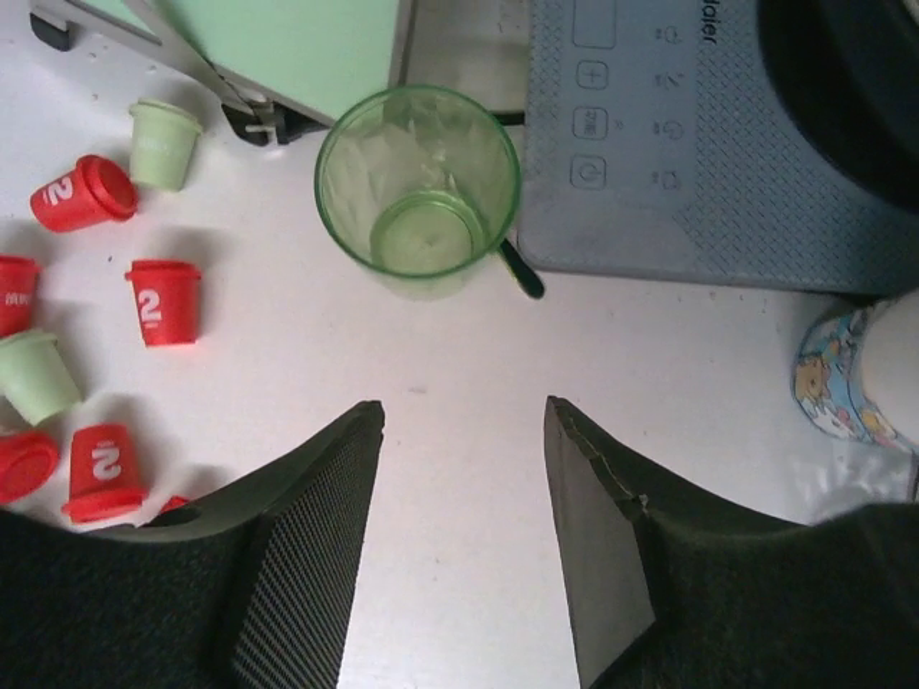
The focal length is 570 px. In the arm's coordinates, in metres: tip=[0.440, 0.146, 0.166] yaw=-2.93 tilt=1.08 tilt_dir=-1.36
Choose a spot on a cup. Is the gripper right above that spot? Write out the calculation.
Cup: at (167, 129)
Where the gripper would land: (454, 440)
Error right in the picture ≈ -0.152 m
Error up in the picture ≈ 0.160 m
Picture right, in the arm's axes = (cos(yaw), sin(yaw)) = (cos(-2.93), sin(-2.93)) = (-0.978, -0.210)
Picture up, in the arm's axes = (-sin(yaw), cos(yaw)) = (0.210, -0.978)
Move = error right × picture right + error up × picture up = -0.152 × (-0.978, -0.210) + 0.160 × (0.210, -0.978) = (0.182, -0.125) m
Goal = tip + move = (0.440, 0.146) + (0.182, -0.125) = (0.622, 0.021) m
Distance to move = √(0.182² + (-0.125)²) = 0.221 m
Lined up (within 0.02 m)? 0.221 ≥ 0.02, so no
